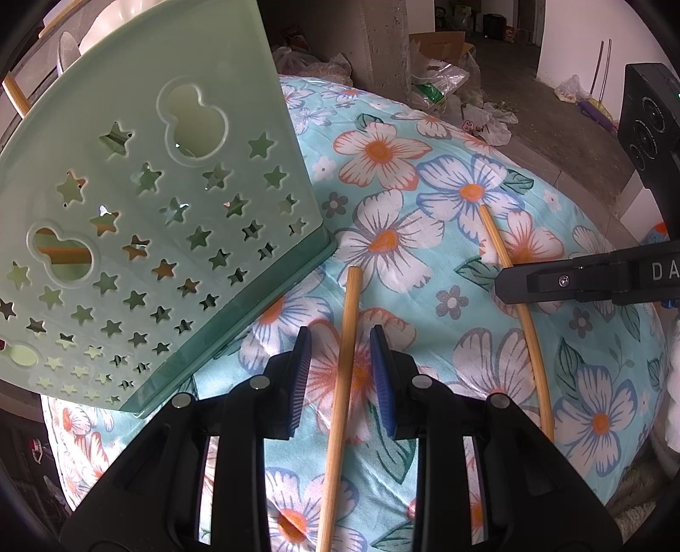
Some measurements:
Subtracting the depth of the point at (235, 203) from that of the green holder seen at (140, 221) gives -0.025 meters.
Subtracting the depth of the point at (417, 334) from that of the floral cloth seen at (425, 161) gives 0.040 meters.
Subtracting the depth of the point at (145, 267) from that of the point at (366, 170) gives 0.090 meters.
